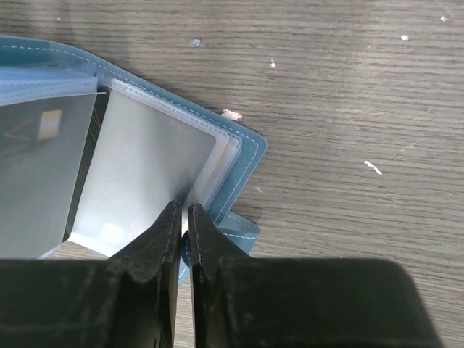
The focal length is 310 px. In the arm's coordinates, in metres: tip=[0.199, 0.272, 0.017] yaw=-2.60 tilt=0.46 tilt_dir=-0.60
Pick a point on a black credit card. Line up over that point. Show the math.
Black credit card: pixel (31, 132)
Spot straight below the gripper: (187, 201)
Error right in the image ~ -0.046 m
Error up in the image ~ 0.046 m
Image right, in the arm's axes = (cos(yaw), sin(yaw)) = (cos(-2.60), sin(-2.60)) = (-0.857, -0.516)
Image up, in the arm's axes = (-sin(yaw), cos(yaw)) = (0.516, -0.857)
Move = error right * image right + error up * image up = -0.046 * (-0.857, -0.516) + 0.046 * (0.516, -0.857) = (0.063, -0.016) m
New position = tip + move = (0.199, 0.272) + (0.063, -0.016) = (0.262, 0.256) m
Distance to move = sqrt(0.063**2 + (-0.016)**2) = 0.065 m
Lined up before the move (within 0.02 m)? 0.065 >= 0.02, so no
